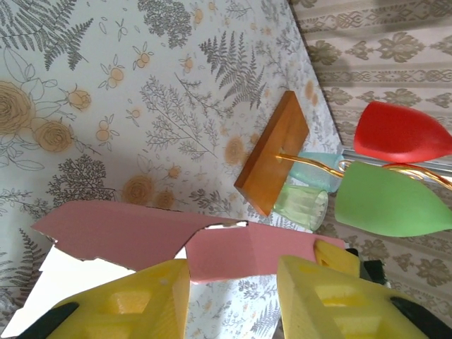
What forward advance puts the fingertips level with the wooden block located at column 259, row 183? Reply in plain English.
Still 35.3cm.
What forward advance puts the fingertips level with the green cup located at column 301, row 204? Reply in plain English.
Still 36.5cm.
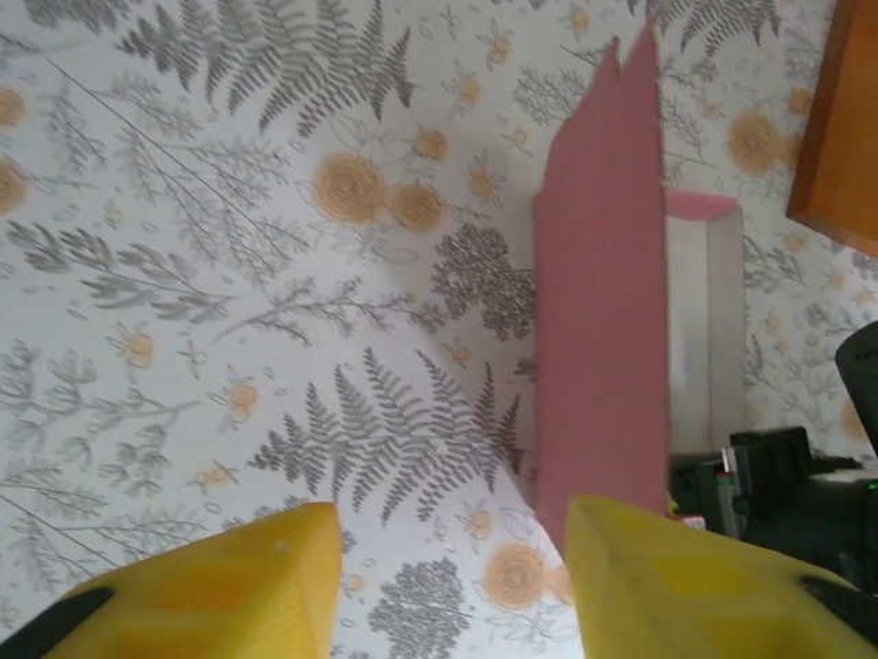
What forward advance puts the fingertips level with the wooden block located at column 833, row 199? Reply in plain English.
Still 31.0cm.
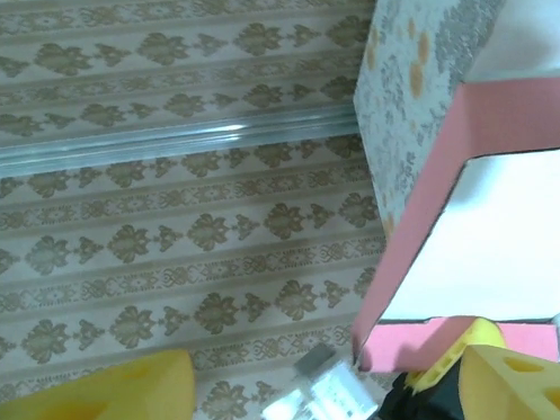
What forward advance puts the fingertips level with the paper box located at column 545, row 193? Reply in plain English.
Still 7.7cm.
